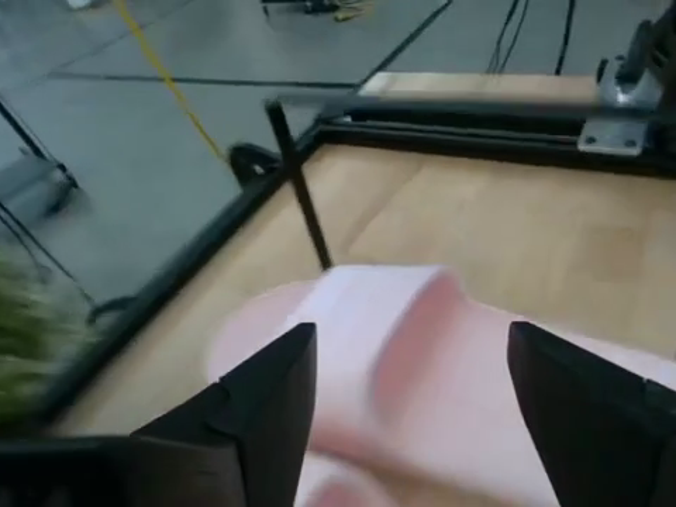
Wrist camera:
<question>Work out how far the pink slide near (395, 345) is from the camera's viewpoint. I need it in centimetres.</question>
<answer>Somewhere near 20.2cm.</answer>
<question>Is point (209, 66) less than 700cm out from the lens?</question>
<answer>Yes</answer>
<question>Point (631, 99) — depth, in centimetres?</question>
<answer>Depth: 39.7cm.</answer>
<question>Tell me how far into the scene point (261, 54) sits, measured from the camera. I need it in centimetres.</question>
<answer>Looks like 327.8cm.</answer>
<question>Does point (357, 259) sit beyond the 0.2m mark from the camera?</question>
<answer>Yes</answer>
